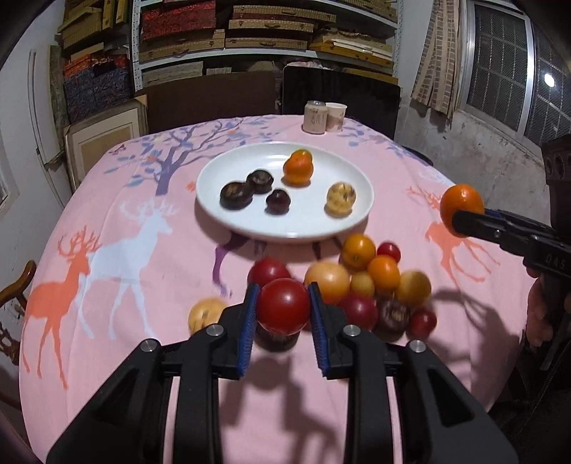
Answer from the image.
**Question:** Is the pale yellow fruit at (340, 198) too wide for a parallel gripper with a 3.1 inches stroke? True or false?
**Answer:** False

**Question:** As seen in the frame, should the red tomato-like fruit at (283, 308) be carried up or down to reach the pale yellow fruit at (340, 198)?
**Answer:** Up

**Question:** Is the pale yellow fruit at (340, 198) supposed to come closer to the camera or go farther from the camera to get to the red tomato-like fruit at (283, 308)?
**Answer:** Closer

